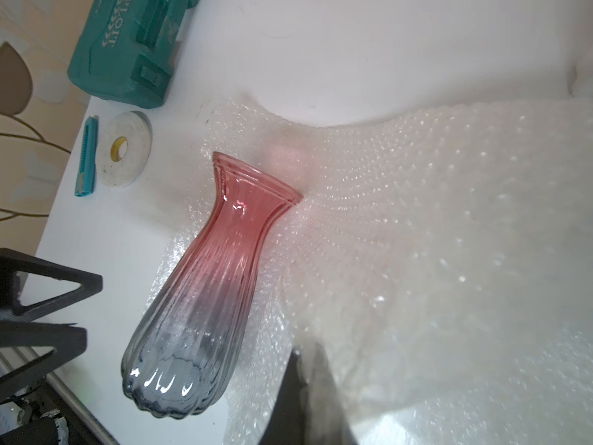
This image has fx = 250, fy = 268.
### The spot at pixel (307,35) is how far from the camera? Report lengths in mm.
325 millimetres

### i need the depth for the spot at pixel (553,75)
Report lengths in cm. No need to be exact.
21 centimetres

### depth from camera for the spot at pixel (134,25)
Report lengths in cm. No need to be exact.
38 centimetres

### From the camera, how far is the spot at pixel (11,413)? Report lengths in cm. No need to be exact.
41 centimetres

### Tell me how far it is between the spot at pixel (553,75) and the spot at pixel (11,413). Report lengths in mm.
818 millimetres

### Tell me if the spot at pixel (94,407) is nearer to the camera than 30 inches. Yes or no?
yes

